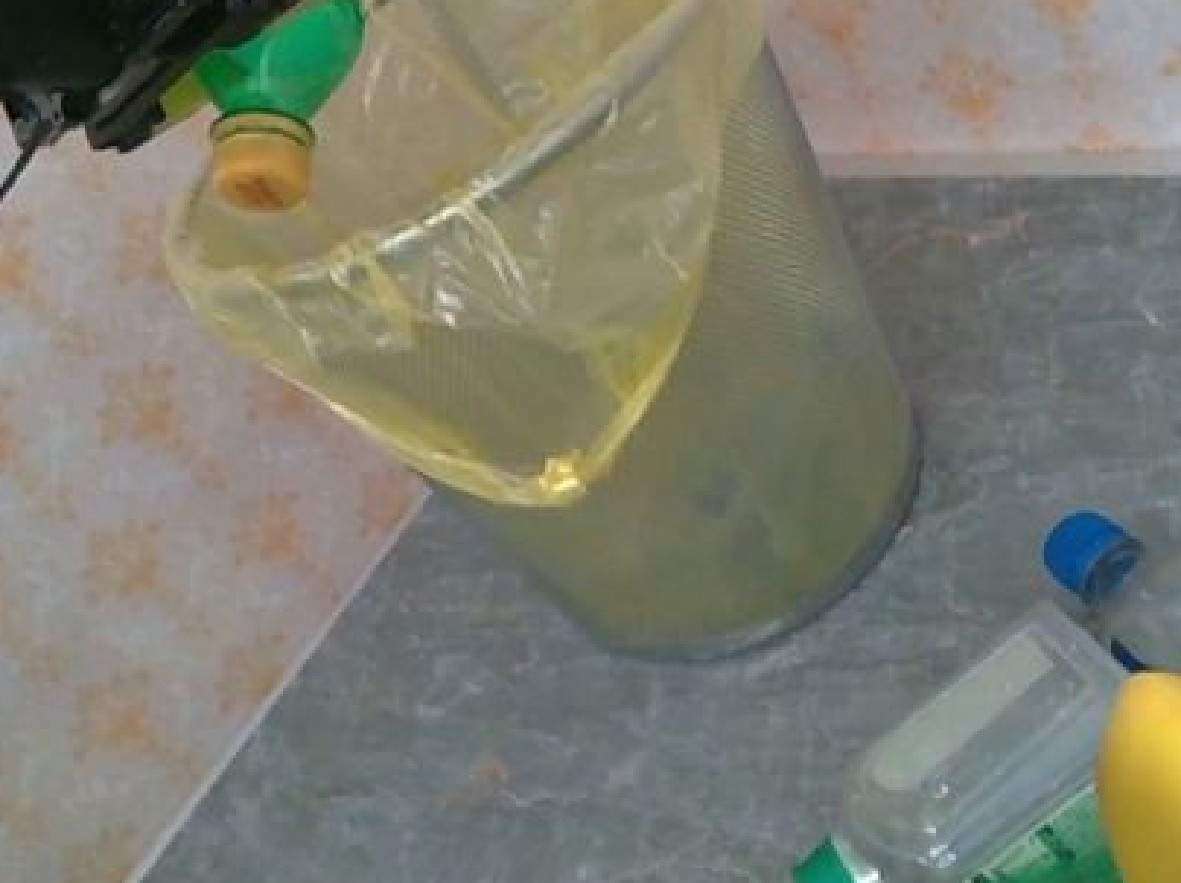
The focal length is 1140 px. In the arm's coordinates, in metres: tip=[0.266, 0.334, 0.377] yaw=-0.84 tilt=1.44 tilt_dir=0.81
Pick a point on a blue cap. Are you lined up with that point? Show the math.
Blue cap: at (1086, 552)
Going straight down, the gripper lands: below the picture
Gap right in the picture ~ 0.058 m
Gap up in the picture ~ 0.240 m
Picture right, in the arm's axes = (cos(yaw), sin(yaw)) = (cos(-0.84), sin(-0.84)) = (0.667, -0.745)
Picture up, in the arm's axes = (-sin(yaw), cos(yaw)) = (0.745, 0.667)
Move = gap right * picture right + gap up * picture up = 0.058 * (0.667, -0.745) + 0.240 * (0.745, 0.667) = (0.217, 0.117) m
New position = tip + move = (0.266, 0.334) + (0.217, 0.117) = (0.483, 0.451) m
Distance to move = sqrt(0.217**2 + 0.117**2) = 0.247 m
Lined up (within 0.02 m)? 0.247 >= 0.02, so no
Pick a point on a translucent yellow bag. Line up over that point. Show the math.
Translucent yellow bag: at (590, 354)
Going straight down, the gripper lands: below the picture
Gap right in the picture ~ -0.060 m
Gap up in the picture ~ 0.248 m
Picture right, in the arm's axes = (cos(yaw), sin(yaw)) = (cos(-0.84), sin(-0.84)) = (0.667, -0.745)
Picture up, in the arm's axes = (-sin(yaw), cos(yaw)) = (0.745, 0.667)
Move = gap right * picture right + gap up * picture up = -0.060 * (0.667, -0.745) + 0.248 * (0.745, 0.667) = (0.145, 0.210) m
New position = tip + move = (0.266, 0.334) + (0.145, 0.210) = (0.411, 0.544) m
Distance to move = sqrt(0.145**2 + 0.210**2) = 0.255 m
Lined up before the move (within 0.02 m)? 0.255 >= 0.02, so no
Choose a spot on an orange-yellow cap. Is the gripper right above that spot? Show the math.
Orange-yellow cap: at (263, 164)
Going straight down, the gripper lands: below the picture
Gap right in the picture ~ -0.109 m
Gap up in the picture ~ 0.248 m
Picture right, in the arm's axes = (cos(yaw), sin(yaw)) = (cos(-0.84), sin(-0.84)) = (0.667, -0.745)
Picture up, in the arm's axes = (-sin(yaw), cos(yaw)) = (0.745, 0.667)
Move = gap right * picture right + gap up * picture up = -0.109 * (0.667, -0.745) + 0.248 * (0.745, 0.667) = (0.112, 0.247) m
New position = tip + move = (0.266, 0.334) + (0.112, 0.247) = (0.378, 0.581) m
Distance to move = sqrt(0.112**2 + 0.247**2) = 0.271 m
Lined up (within 0.02 m)? 0.271 >= 0.02, so no
